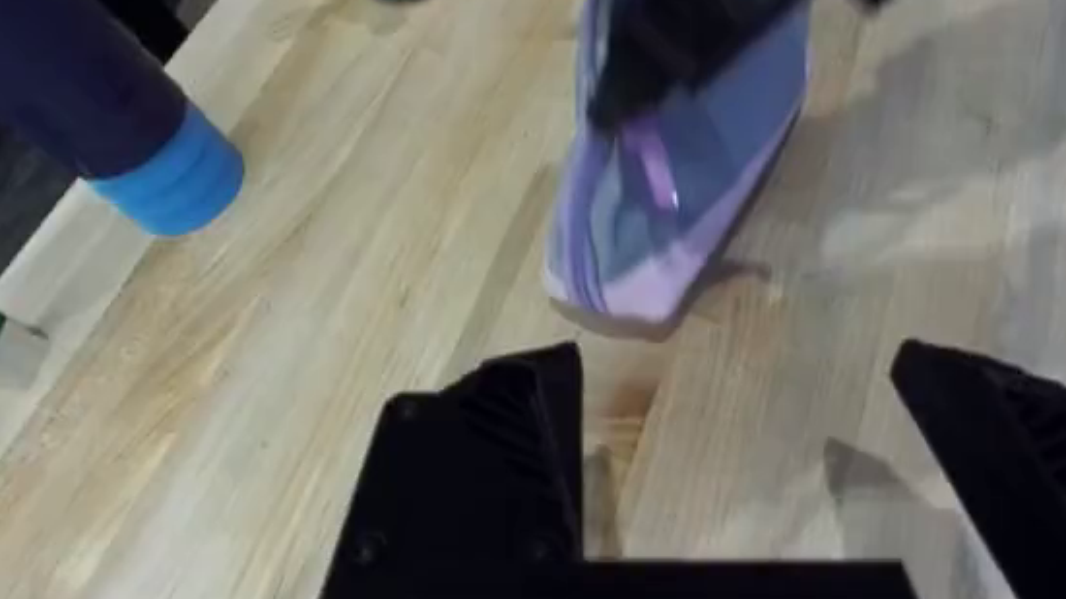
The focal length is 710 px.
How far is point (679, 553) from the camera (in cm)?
30.5
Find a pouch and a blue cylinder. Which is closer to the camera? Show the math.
Pouch: at (671, 187), depth ~ 28.9 cm
Blue cylinder: at (167, 169), depth ~ 39.0 cm
Depths: 28.9 < 39.0
Closer: pouch
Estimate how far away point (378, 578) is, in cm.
10.5
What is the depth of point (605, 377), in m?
0.344
